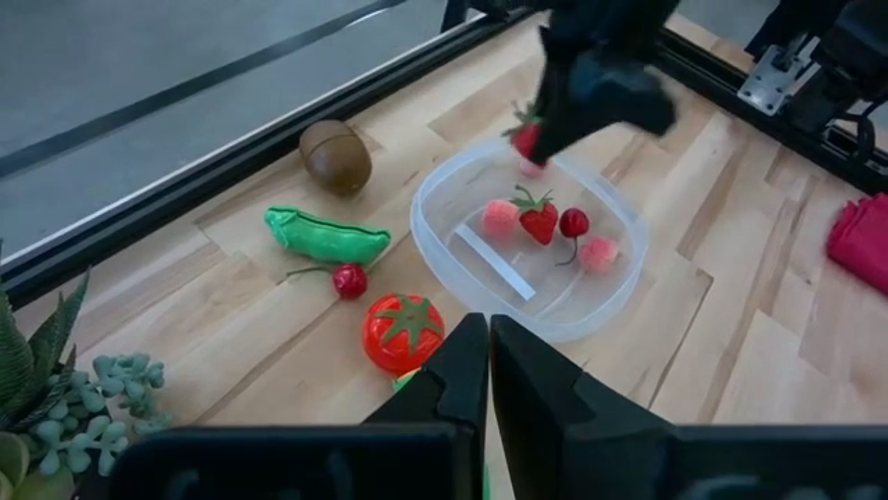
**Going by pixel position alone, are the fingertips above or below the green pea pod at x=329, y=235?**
below

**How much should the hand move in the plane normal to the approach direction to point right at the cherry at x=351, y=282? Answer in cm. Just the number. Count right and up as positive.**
[-7.9, -7.2]

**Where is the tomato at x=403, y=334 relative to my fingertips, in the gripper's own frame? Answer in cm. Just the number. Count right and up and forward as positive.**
[-3.8, -8.4, +14.5]

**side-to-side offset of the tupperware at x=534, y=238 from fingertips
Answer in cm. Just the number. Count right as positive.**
+6.2

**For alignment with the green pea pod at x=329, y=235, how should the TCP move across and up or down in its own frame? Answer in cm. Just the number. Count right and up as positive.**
[-9.7, -4.3]

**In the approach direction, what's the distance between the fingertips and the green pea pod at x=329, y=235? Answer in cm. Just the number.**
21.4

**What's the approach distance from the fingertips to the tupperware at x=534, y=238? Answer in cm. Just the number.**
26.5

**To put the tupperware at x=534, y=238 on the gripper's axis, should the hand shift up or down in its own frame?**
down

